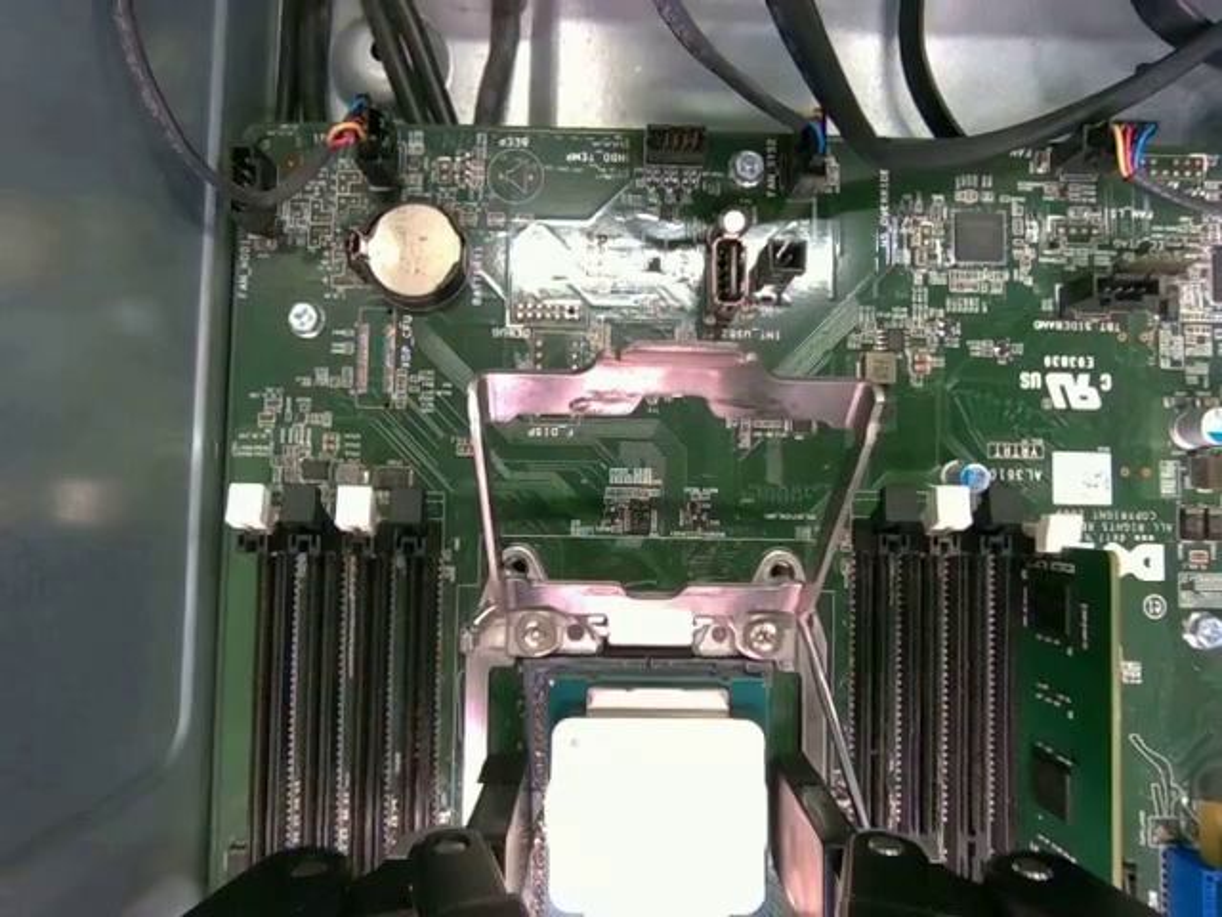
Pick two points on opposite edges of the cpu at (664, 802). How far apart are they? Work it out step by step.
Physical size ~ 4.1 cm
Edge pixels: (543, 802), (766, 802)
Size in pixels = 766 - 543 = 223 px
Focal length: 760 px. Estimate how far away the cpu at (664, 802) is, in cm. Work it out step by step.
Distance from the camera = focal length * physical size / size in pixels = 760 * 4.1 / 223 = 14.0 cm
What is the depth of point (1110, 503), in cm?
16.4
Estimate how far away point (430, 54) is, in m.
0.176
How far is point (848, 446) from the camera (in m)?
0.163
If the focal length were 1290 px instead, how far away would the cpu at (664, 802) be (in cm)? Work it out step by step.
Distance from the camera = focal length * physical size / size in pixels = 1290 * 4.1 / 223 = 23.7 cm
